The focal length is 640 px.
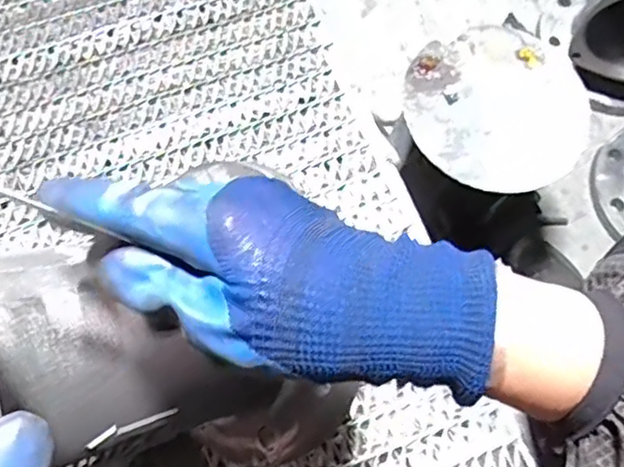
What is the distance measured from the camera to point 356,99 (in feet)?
2.048

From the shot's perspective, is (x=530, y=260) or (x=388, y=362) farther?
(x=530, y=260)

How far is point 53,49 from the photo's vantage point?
633 millimetres

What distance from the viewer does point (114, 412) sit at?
31.5 centimetres

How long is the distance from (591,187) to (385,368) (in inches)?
27.69

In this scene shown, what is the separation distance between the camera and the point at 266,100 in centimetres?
62.6

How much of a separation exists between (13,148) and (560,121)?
0.504m

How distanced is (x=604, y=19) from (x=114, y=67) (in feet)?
1.935

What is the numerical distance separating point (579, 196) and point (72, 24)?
634 mm

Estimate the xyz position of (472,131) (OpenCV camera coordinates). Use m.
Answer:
(0.141, -0.090, 0.570)

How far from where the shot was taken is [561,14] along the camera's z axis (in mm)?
892

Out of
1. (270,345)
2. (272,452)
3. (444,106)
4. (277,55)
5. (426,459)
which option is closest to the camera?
(270,345)

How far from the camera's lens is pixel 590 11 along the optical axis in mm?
776

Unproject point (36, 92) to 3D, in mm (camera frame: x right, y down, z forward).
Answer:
(-265, -136, 617)

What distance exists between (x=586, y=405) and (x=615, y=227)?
647 millimetres

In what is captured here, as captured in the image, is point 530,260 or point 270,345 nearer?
point 270,345

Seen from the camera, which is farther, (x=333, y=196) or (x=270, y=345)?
(x=333, y=196)

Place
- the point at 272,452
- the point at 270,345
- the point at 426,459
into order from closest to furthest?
the point at 270,345 → the point at 272,452 → the point at 426,459

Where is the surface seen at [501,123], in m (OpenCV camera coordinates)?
(0.169, -0.098, 0.578)

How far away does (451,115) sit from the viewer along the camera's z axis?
1.887 feet

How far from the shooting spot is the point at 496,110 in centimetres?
58.4

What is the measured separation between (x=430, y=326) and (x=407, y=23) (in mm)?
760

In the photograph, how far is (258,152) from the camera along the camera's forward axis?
60.8cm
